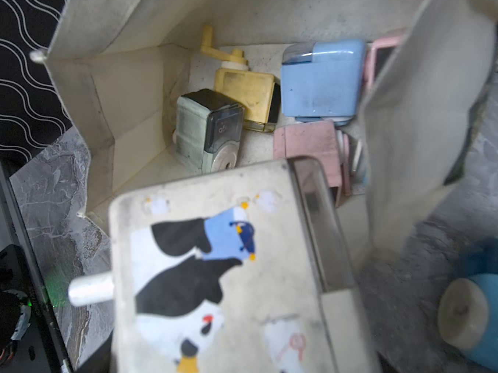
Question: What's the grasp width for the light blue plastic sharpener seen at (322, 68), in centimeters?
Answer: ~7.6 cm

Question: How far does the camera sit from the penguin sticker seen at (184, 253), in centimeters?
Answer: ~7.7 cm

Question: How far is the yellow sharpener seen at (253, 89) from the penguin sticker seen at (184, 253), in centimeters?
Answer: ~23.6 cm

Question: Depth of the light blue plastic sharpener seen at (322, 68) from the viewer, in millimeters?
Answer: ~227 mm

